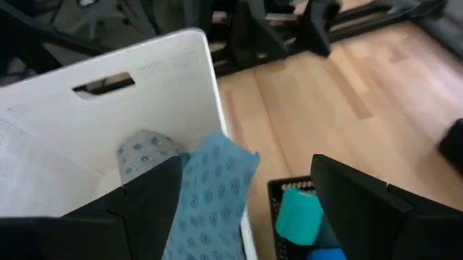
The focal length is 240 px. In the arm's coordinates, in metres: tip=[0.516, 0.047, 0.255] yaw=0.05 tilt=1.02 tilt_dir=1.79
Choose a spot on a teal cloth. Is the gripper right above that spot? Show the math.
Teal cloth: pixel (299, 217)
Where the gripper would land: (288, 250)
Offset right in the picture ~ 0.019 m
Offset up in the picture ~ 0.024 m
Picture right, in the arm's axes = (cos(yaw), sin(yaw)) = (cos(0.05), sin(0.05)) = (0.999, 0.050)
Picture up, in the arm's axes = (-sin(yaw), cos(yaw)) = (-0.050, 0.999)
Move = offset right * picture right + offset up * picture up = 0.019 * (0.999, 0.050) + 0.024 * (-0.050, 0.999) = (0.018, 0.025) m
New position = tip + move = (0.516, 0.047) + (0.018, 0.025) = (0.534, 0.072) m
Length of the move = sqrt(0.018**2 + 0.025**2) = 0.031 m
Lined up (within 0.02 m)? 0.031 >= 0.02, so no
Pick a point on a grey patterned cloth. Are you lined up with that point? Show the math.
Grey patterned cloth: pixel (148, 147)
Where the gripper would land: (288, 250)
Offset right in the picture ~ -0.188 m
Offset up in the picture ~ 0.143 m
Picture right, in the arm's axes = (cos(yaw), sin(yaw)) = (cos(0.05), sin(0.05)) = (0.999, 0.050)
Picture up, in the arm's axes = (-sin(yaw), cos(yaw)) = (-0.050, 0.999)
Move = offset right * picture right + offset up * picture up = -0.188 * (0.999, 0.050) + 0.143 * (-0.050, 0.999) = (-0.195, 0.133) m
New position = tip + move = (0.516, 0.047) + (-0.195, 0.133) = (0.321, 0.180) m
Length of the move = sqrt((-0.195)**2 + 0.133**2) = 0.236 m
Lined up (within 0.02 m)? 0.236 >= 0.02, so no
